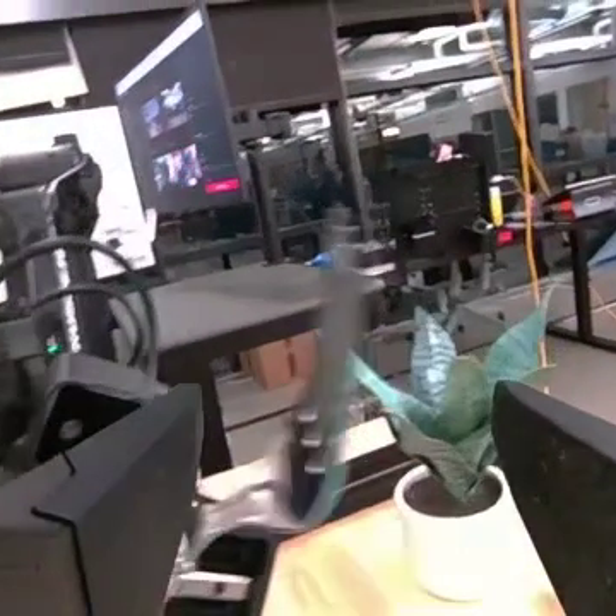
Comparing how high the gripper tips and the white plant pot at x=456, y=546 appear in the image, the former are higher.
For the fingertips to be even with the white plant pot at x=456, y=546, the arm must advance 24.0 centimetres.
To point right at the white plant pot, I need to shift 10.6 centimetres to the right and 26.8 centimetres down.
